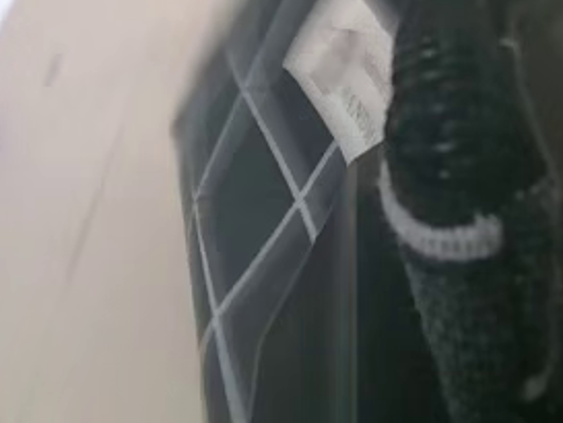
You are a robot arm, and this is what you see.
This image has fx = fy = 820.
Say the depth of the spot at pixel (x=265, y=104). Measure in meters.
Answer: Around 0.168 meters
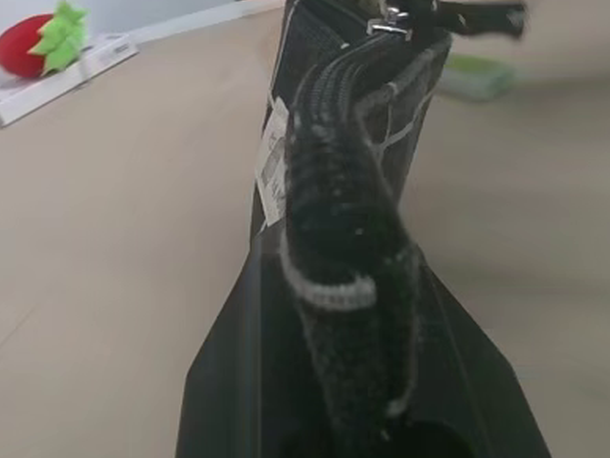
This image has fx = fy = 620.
Say the depth of the spot at pixel (x=55, y=118). Measure in meters.
Answer: Around 0.596 meters
